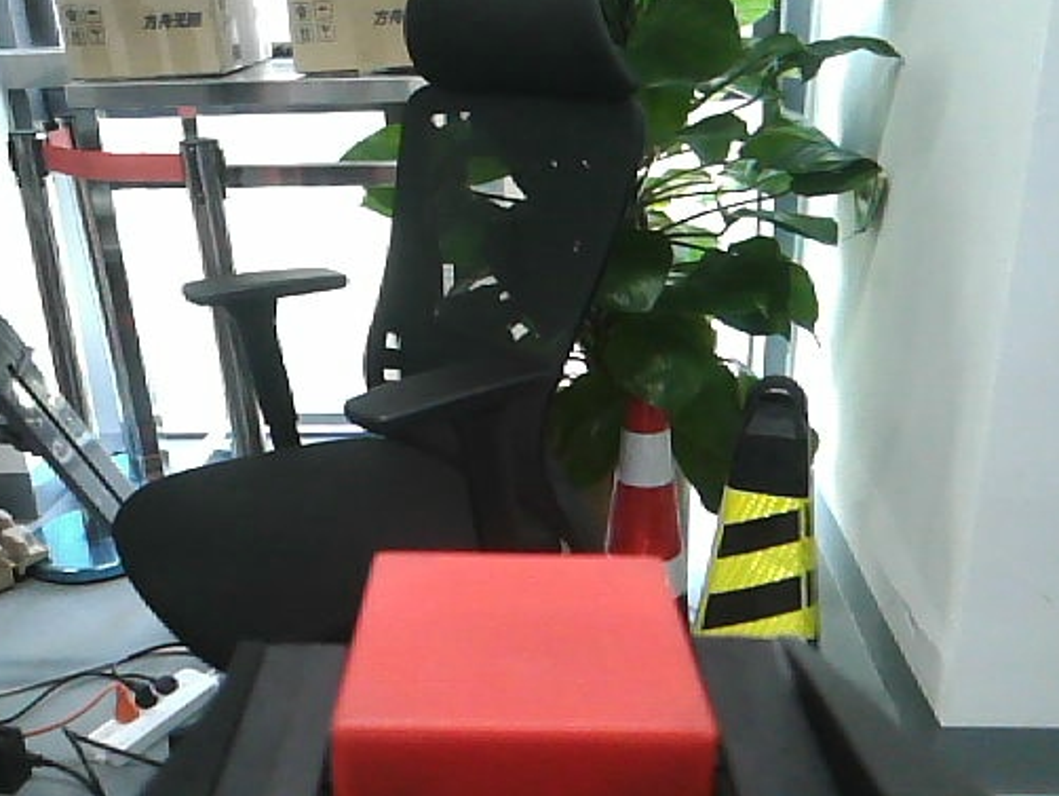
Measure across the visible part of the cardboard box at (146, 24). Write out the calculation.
Actual span: about 31.3 cm
Edges: (62, 29), (255, 19)
Span in pixels = sqrt((255 - 62)^2 + (29 - 19)^2) = 193 px
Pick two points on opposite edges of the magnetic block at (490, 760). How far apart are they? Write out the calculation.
Actual span: about 3.0 cm
Edges: (334, 760), (714, 760)
Span in pixels = 714 - 334 = 380 px
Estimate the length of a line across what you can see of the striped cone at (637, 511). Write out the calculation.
Actual span: about 10.4 cm
Edges: (611, 515), (678, 507)
Span in pixels = sqrt((678 - 611)^2 + (515 - 507)^2) = 67 px
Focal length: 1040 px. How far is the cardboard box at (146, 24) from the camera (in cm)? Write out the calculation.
Depth = focal length * actual span / span in pixels = 1040 * 31.3 / 193 = 168.7 cm
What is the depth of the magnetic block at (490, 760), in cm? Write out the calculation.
Depth = focal length * actual span / span in pixels = 1040 * 3.0 / 380 = 8.2 cm
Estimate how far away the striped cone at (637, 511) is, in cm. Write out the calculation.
Depth = focal length * actual span / span in pixels = 1040 * 10.4 / 67 = 161.4 cm
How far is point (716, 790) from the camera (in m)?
0.08
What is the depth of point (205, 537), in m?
1.27
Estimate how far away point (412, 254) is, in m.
1.48
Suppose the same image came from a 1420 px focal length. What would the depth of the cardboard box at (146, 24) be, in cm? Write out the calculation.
Depth = focal length * actual span / span in pixels = 1420 * 31.3 / 193 = 230.3 cm
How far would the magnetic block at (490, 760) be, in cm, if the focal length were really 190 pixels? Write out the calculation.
Depth = focal length * actual span / span in pixels = 190 * 3.0 / 380 = 1.5 cm
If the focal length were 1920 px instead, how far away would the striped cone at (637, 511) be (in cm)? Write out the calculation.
Depth = focal length * actual span / span in pixels = 1920 * 10.4 / 67 = 298.0 cm
